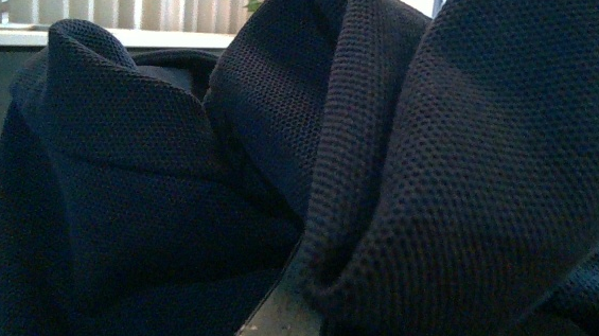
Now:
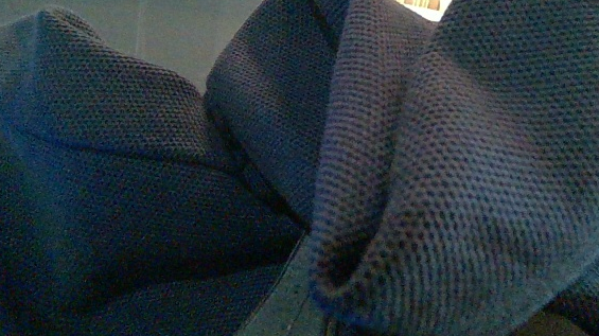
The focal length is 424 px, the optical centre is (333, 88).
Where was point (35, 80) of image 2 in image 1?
moved
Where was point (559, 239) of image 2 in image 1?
moved
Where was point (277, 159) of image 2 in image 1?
moved
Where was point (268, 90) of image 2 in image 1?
moved
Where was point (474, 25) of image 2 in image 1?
moved
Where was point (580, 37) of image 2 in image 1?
moved
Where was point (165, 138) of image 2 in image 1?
moved
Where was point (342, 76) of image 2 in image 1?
moved
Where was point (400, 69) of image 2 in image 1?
moved
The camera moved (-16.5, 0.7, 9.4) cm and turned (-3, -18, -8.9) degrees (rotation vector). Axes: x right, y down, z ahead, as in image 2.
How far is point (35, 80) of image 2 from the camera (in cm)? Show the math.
Same point in image 1: it moved, so can't triangulate
Depth by eye ≈ 7.8 cm
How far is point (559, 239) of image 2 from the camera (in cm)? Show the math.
Same point in image 1: it moved, so can't triangulate
Depth by eye ≈ 5.9 cm
